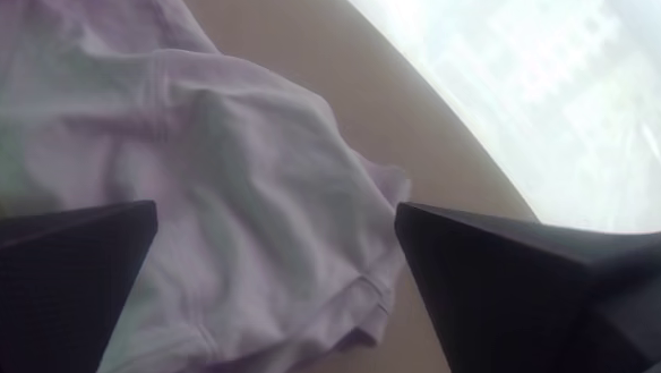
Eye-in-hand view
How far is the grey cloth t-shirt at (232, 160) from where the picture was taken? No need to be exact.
22 cm
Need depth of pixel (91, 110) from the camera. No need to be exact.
20 cm
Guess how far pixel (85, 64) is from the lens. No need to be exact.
21 cm
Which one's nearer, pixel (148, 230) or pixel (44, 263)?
pixel (44, 263)
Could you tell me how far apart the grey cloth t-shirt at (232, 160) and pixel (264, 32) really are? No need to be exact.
14 cm
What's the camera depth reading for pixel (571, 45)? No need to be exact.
41 cm
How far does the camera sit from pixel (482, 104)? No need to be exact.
56 cm
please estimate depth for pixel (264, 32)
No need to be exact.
30 cm
